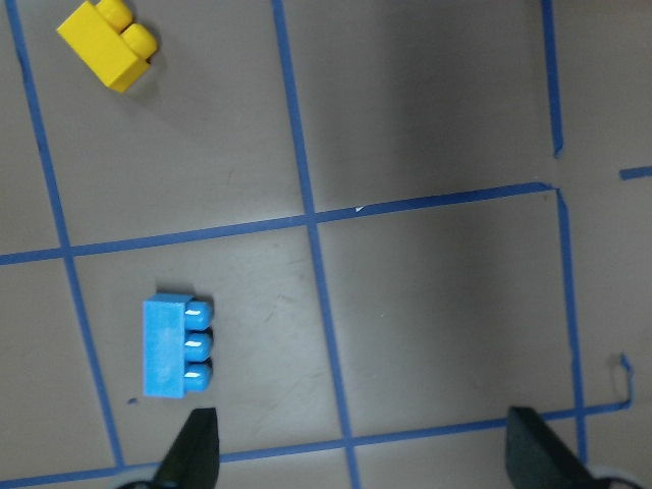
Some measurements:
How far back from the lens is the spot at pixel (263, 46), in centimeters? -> It's roughly 43.2 cm from the lens.
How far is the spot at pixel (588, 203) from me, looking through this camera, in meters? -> Roughly 0.453 m.
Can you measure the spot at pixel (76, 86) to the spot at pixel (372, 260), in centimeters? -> ~32.1 cm
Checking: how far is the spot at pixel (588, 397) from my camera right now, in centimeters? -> Close to 48.3 cm.
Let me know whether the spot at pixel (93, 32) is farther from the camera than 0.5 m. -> no
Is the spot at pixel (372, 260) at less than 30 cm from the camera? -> no
